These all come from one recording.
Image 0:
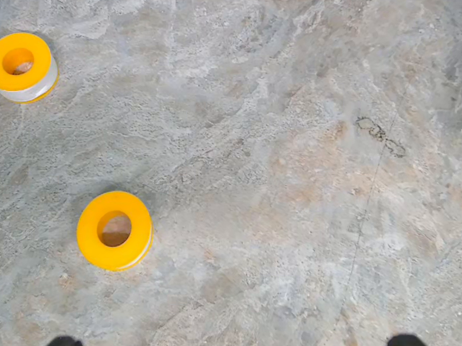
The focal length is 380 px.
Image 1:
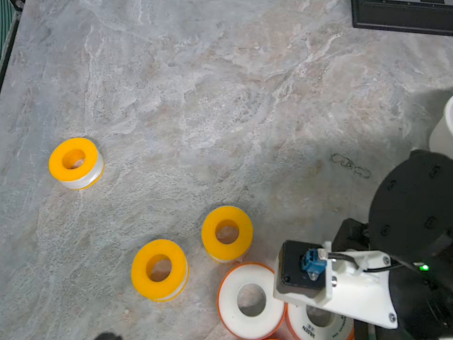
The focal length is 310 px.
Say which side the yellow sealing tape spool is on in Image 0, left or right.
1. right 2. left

2

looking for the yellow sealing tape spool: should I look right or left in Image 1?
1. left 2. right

1

